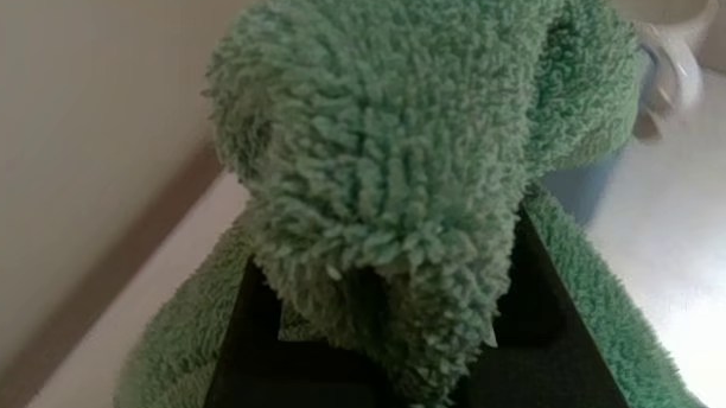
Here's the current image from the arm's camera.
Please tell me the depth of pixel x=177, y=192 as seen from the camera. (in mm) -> 376 mm.
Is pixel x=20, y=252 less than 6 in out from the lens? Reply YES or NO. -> NO.
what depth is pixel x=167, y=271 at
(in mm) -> 381 mm.
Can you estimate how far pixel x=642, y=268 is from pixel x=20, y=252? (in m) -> 0.395 m.
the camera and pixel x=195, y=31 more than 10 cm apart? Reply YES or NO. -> YES.
